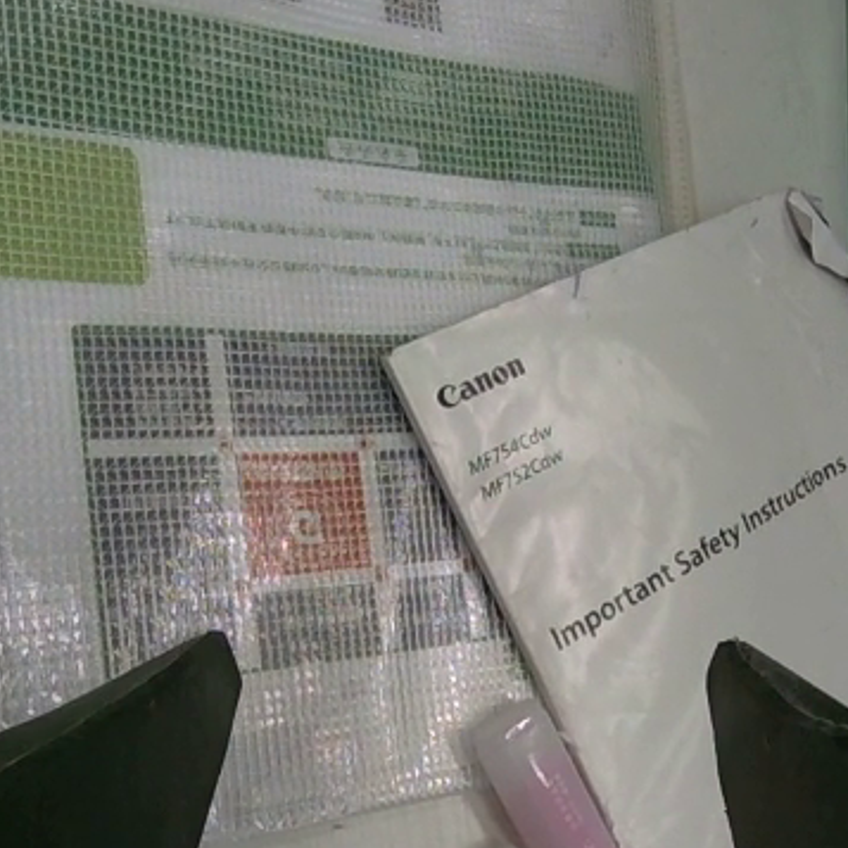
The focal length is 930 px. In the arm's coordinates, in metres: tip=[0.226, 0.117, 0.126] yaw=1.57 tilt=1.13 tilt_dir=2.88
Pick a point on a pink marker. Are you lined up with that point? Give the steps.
Pink marker: pixel (526, 761)
Spot straight below the gripper: (280, 685)
Error right in the picture ≈ 0.071 m
Error up in the picture ≈ -0.019 m
Picture right, in the arm's axes = (cos(yaw), sin(yaw)) = (cos(1.57), sin(1.57)) = (0.001, 1.000)
Picture up, in the arm's axes = (-sin(yaw), cos(yaw)) = (-1.000, 0.001)
Move = error right · picture right + error up · picture up = 0.071 · (0.001, 1.000) + (-0.019) · (-1.000, 0.001) = (0.019, 0.071) m
New position = tip + move = (0.226, 0.117) + (0.019, 0.071) = (0.245, 0.188) m
Length of the move = √(0.019² + 0.071²) = 0.073 m
Lined up (within 0.02 m)? 0.073 ≥ 0.02, so no
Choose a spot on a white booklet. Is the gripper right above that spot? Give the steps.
White booklet: pixel (680, 445)
Spot straight below the gripper: (280, 685)
Error right in the picture ≈ 0.121 m
Error up in the picture ≈ 0.080 m
Picture right, in the arm's axes = (cos(yaw), sin(yaw)) = (cos(1.57), sin(1.57)) = (0.001, 1.000)
Picture up, in the arm's axes = (-sin(yaw), cos(yaw)) = (-1.000, 0.001)
Move = error right · picture right + error up · picture up = 0.121 · (0.001, 1.000) + 0.080 · (-1.000, 0.001) = (-0.080, 0.121) m
New position = tip + move = (0.226, 0.117) + (-0.080, 0.121) = (0.146, 0.238) m
Length of the move = √((-0.080)² + 0.121²) = 0.145 m
Lined up (within 0.02 m)? 0.145 ≥ 0.02, so no
